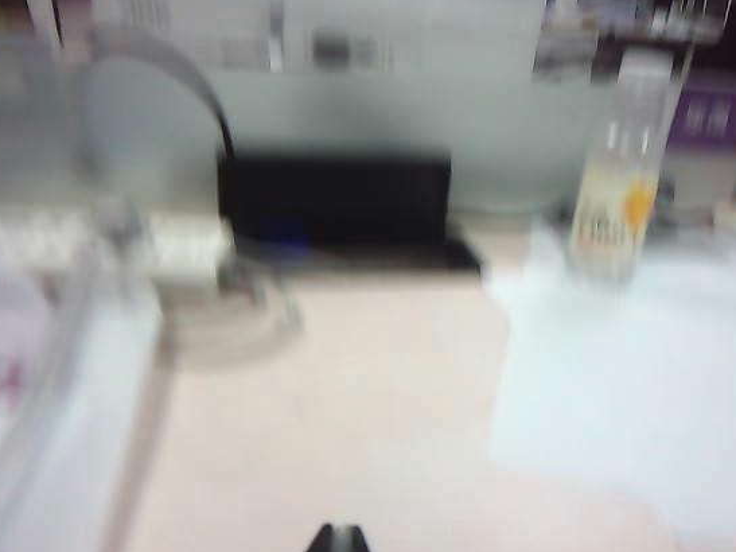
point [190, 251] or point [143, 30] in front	Point [190, 251].
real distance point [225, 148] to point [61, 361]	296 millimeters.
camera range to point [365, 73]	607 millimeters.
